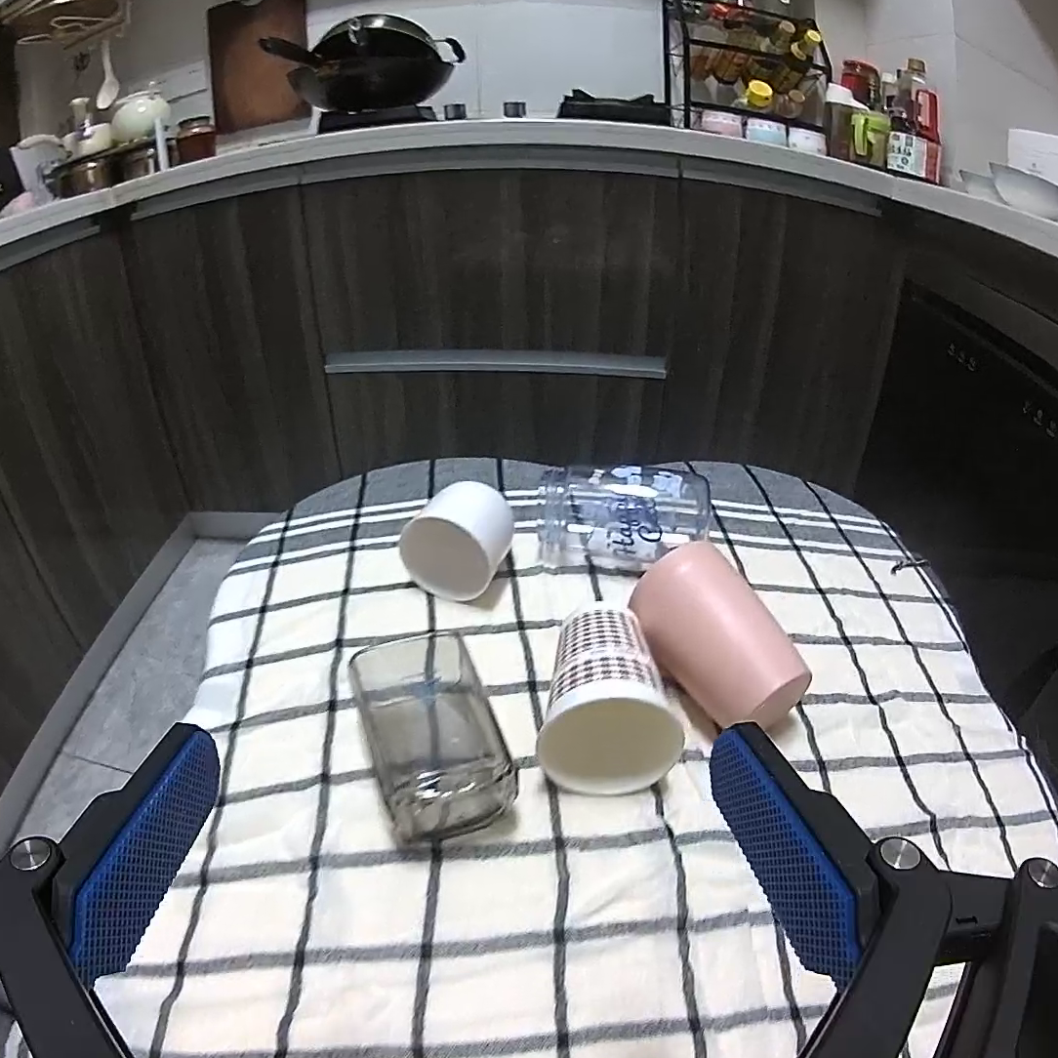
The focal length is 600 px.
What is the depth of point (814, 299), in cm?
80.8
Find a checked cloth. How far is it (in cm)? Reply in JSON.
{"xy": [571, 981], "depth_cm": 21.5}
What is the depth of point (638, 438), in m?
1.027
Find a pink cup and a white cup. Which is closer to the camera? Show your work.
Pink cup: at (712, 633), depth ≈ 31.1 cm
White cup: at (452, 549), depth ≈ 39.8 cm
Compare the depths: 31.1 < 39.8
Answer: pink cup
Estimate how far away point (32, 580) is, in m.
0.780
